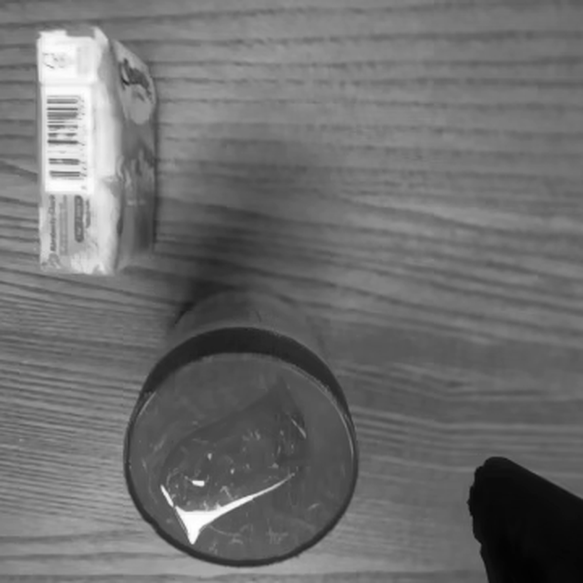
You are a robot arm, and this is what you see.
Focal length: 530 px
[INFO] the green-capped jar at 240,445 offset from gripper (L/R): Right by 0.5cm.
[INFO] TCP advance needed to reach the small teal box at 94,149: 9.1cm.
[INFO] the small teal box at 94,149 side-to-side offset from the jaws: Left by 3.9cm.
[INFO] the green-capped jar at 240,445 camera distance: 14.2cm.
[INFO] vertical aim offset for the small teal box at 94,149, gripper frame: Up by 4.3cm.
